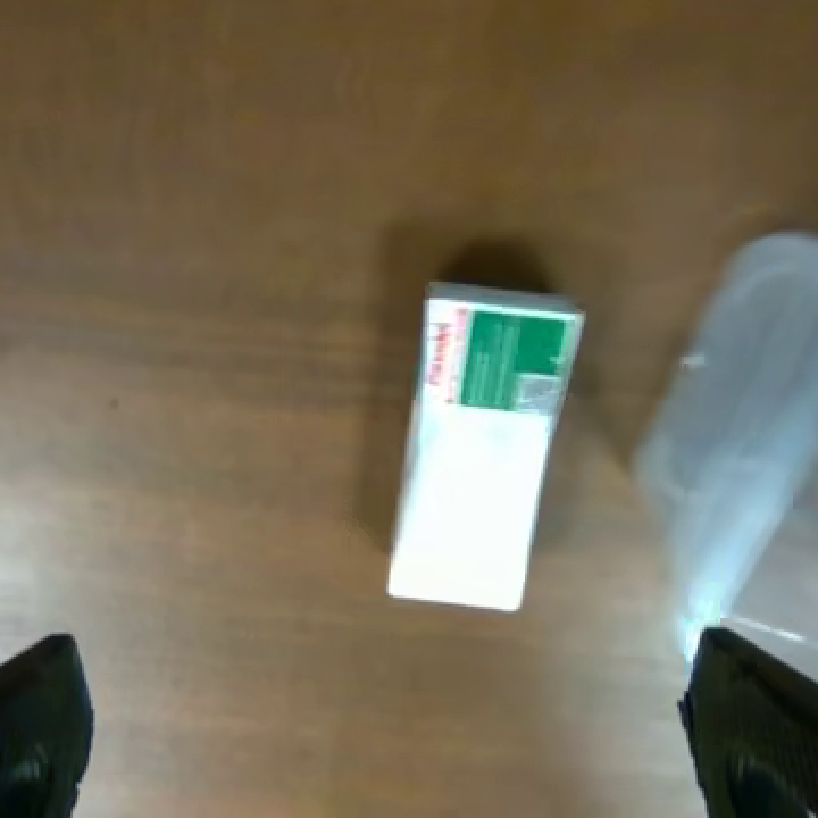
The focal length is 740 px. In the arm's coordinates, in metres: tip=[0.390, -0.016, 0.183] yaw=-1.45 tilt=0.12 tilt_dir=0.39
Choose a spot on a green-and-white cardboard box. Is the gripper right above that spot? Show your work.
Green-and-white cardboard box: at (501, 337)
Spot straight below the gripper: (412, 333)
Gap right in the image ≈ 0.029 m
Gap up in the image ≈ 0.007 m
Image right, in the arm's axes = (cos(yaw), sin(yaw)) = (cos(-1.45), sin(-1.45)) = (0.121, -0.993)
Image up, in the arm's axes = (-sin(yaw), cos(yaw)) = (0.993, 0.121)
Move = gap right × image right + gap up × image up = 0.029 × (0.121, -0.993) + 0.007 × (0.993, 0.121) = (0.010, -0.028) m
Goal = tip + move = (0.390, -0.016) + (0.010, -0.028) = (0.400, -0.044) m
Distance to move = √(0.010² + (-0.028)²) = 0.030 m
Lined up (within 0.02 m)? 0.030 ≥ 0.02, so no
